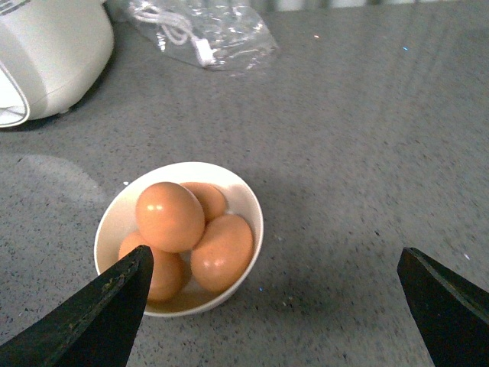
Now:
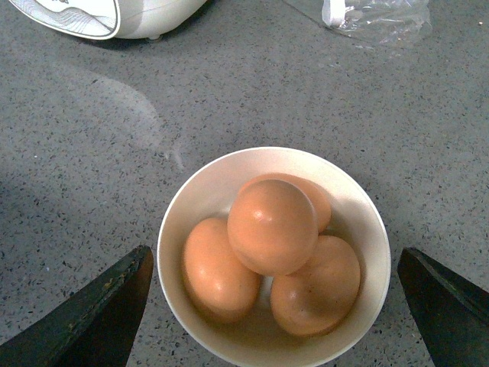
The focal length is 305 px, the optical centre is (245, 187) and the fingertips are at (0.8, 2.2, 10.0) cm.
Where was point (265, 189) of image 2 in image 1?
[154, 190]
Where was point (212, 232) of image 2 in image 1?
[135, 238]
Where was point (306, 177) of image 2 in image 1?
[201, 180]
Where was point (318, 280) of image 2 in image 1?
[217, 244]
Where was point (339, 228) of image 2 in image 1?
[232, 208]
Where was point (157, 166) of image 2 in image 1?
[90, 210]
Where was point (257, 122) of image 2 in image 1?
[163, 154]
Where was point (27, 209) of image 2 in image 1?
out of view
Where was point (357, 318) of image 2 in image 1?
[252, 259]
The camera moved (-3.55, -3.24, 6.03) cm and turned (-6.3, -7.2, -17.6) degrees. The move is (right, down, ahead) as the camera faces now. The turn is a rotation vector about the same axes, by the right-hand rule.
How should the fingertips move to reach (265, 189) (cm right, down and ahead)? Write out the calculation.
In image 1: (154, 190)
Lens distortion: small
Corrected for the turn = (154, 190) rotated by (6.3, 7.2, 17.6) degrees = (202, 136)
Disparity in x = 202 - 265 = -63 px
Pixels from centre = 202 - 245 = -43 px
Depth = (focal length × move right - pixels from centre × move ahead) / disparity = (305 × (-3.55) - (-43) × 6.03) / (-63) = (-1082.75 - (-259.29)) / (-63) = -823.46 / (-63) = 13.1 cm
Right of the camera = (x - centre x) × depth / focal length = (265 - 245) × 13.1 / 305 = 0.9 cm
Down from the camera = (y - centre y) × depth / focal length = (189 - 187) × 13.1 / 305 = 0.1 cm
From the fingertips = (right, down, depth) - fingertips = (0.9, 0.1, 13.1) - (0.8, 2.2, 10.0) = (0.1, -2.1, 3.1) cm
Would the fingertips close on that exact spot? no
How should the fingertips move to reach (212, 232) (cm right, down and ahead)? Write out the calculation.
In image 1: (135, 238)
Lens distortion: small
Corrected for the turn = (135, 238) rotated by (6.3, 7.2, 17.6) degrees = (172, 175)
Disparity in y = 175 - 232 = -57 px
Pixels from centre = 175 - 187 = -12 px
Depth = (focal length × move down - pixels from centre × move ahead) / disparity = (305 × (-3.24) - (-12) × 6.03) / (-57) = (-988.2 - (-72.36)) / (-57) = -915.84 / (-57) = 16.1 cm
Right of the camera = (x - centre x) × depth / focal length = (212 - 245) × 16.1 / 305 = -1.7 cm
Down from the camera = (y - centre y) × depth / focal length = (232 - 187) × 16.1 / 305 = 2.4 cm
From the fingertips = (right, down, depth) - fingertips = (-1.7, 2.4, 16.1) - (0.8, 2.2, 10.0) = (-2.5, 0.2, 6.1) cm
Would the fingertips close on that exact spot? no
